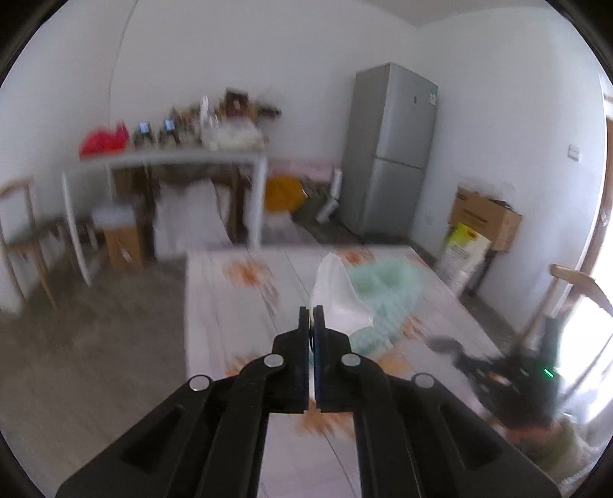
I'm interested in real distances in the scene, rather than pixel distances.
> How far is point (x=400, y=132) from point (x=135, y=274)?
2.13 m
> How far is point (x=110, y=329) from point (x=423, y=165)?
2.47 m
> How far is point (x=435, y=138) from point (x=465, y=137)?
0.35 m
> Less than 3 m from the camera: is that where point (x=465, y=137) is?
yes
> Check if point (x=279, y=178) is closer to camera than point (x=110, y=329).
no
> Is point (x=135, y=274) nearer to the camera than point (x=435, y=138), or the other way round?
point (x=135, y=274)
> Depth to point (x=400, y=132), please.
1.60 m
